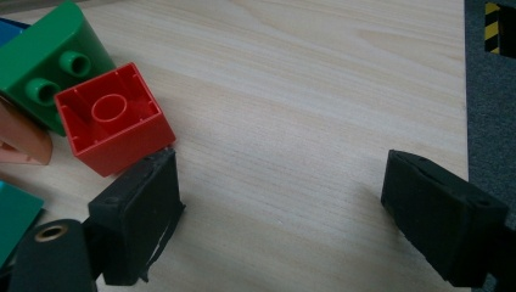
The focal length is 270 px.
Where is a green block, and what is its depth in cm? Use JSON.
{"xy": [52, 68], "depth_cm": 10.0}
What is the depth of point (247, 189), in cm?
10.6
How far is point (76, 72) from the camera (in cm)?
10.5
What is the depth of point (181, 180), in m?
0.108
